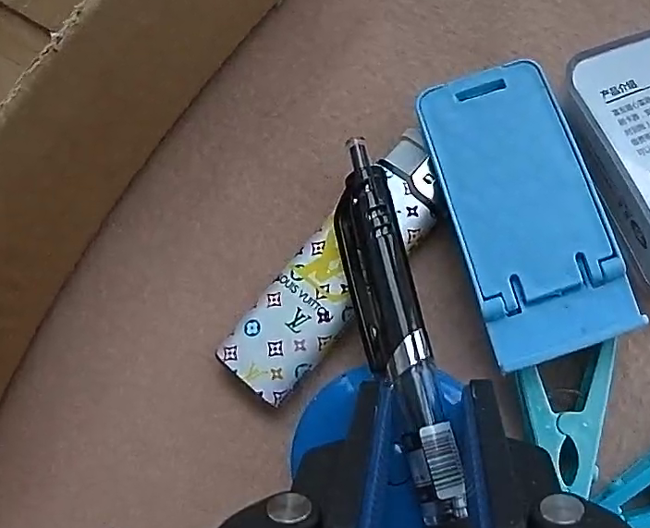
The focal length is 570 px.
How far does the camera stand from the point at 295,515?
0.08 metres

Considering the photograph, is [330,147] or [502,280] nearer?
[502,280]

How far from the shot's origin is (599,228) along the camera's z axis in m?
0.12

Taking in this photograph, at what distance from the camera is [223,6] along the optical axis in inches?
6.16

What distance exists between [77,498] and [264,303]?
8.7cm

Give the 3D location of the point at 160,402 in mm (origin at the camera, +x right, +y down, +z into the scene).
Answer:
(-48, 39, 155)

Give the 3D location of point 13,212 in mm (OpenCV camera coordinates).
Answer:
(-79, -12, 128)

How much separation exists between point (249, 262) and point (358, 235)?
0.04m

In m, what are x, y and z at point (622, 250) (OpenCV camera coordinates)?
(0.080, -0.004, 0.139)

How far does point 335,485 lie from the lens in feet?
0.27

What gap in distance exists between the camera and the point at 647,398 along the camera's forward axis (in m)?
0.13

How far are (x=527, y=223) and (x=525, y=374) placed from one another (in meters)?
0.04

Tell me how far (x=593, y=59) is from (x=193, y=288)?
12.8 cm

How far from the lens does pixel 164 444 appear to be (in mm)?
152

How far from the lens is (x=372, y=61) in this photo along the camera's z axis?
17.2 centimetres

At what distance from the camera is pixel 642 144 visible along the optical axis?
12.4cm

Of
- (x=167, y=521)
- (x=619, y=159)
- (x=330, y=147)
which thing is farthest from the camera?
(x=330, y=147)

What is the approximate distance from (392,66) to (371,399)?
11.0 centimetres

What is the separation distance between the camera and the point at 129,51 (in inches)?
5.26

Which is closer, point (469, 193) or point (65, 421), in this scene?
point (469, 193)

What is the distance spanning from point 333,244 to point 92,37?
0.262 feet

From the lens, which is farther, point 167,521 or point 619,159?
point 167,521

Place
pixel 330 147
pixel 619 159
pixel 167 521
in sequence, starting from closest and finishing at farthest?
1. pixel 619 159
2. pixel 167 521
3. pixel 330 147
